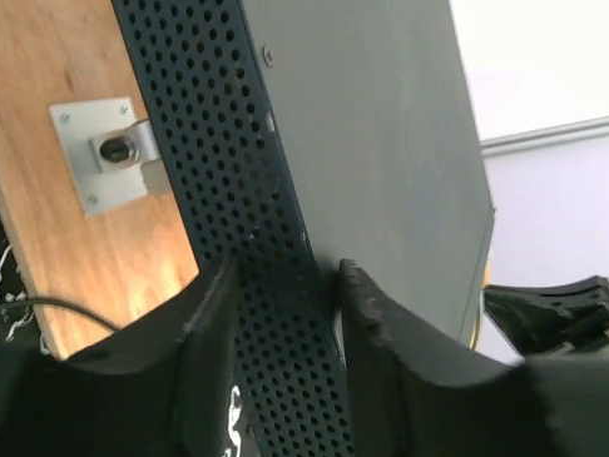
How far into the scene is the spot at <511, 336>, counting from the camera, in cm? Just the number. 50.6
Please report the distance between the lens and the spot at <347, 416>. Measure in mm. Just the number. 94
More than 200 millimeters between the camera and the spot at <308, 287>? nope
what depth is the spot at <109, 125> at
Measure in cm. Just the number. 46.1
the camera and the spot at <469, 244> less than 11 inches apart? nope
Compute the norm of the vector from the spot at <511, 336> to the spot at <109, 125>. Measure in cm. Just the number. 45.3
